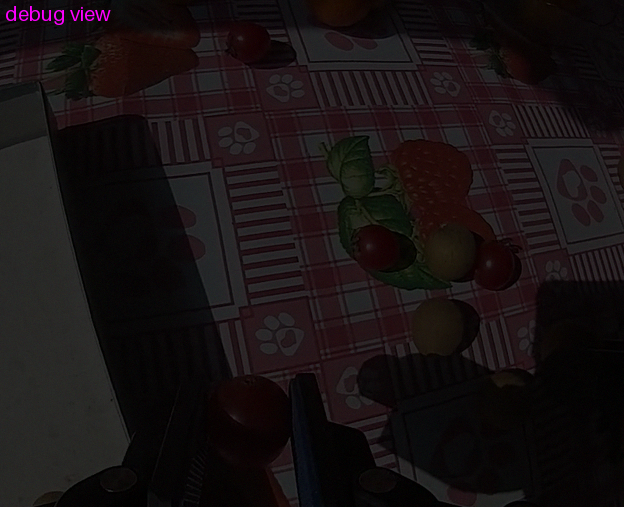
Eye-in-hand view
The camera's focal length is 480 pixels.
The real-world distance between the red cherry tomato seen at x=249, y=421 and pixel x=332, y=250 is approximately 120 mm.
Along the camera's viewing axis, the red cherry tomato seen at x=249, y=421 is 104 mm out.
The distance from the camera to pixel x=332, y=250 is 216 mm.
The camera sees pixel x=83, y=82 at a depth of 213 mm.
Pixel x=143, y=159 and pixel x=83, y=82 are 58 mm apart.
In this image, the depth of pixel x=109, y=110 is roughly 210 mm.
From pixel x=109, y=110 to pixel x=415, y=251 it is 160 mm.
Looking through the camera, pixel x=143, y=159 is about 206 mm away.
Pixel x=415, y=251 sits 225 mm from the camera.
